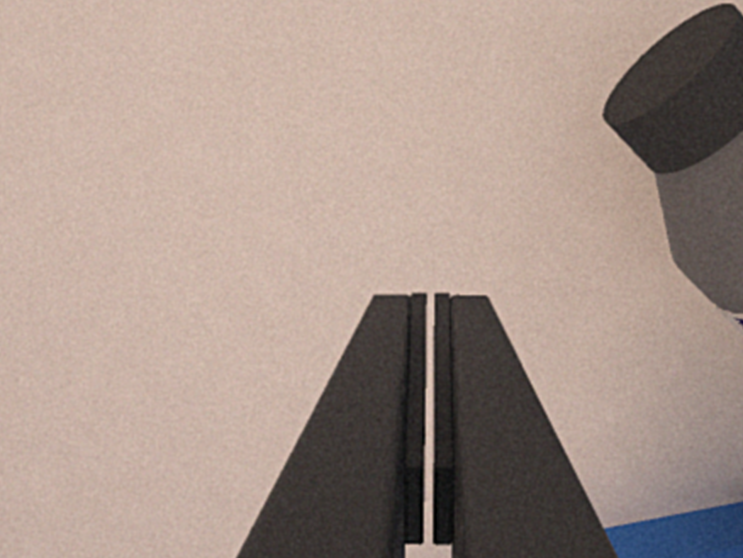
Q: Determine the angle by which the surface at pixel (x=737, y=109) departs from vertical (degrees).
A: Roughly 83 degrees.
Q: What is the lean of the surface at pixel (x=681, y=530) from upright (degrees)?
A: Roughly 0 degrees.
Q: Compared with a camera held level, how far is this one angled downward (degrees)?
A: Roughly 69 degrees.
